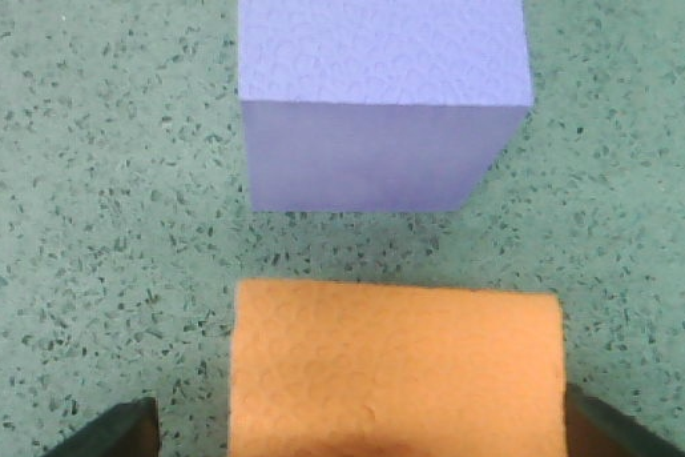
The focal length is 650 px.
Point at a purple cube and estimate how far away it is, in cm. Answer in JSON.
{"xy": [382, 105], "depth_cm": 13.3}
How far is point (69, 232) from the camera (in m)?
0.18
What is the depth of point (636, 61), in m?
0.21
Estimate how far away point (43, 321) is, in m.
0.17
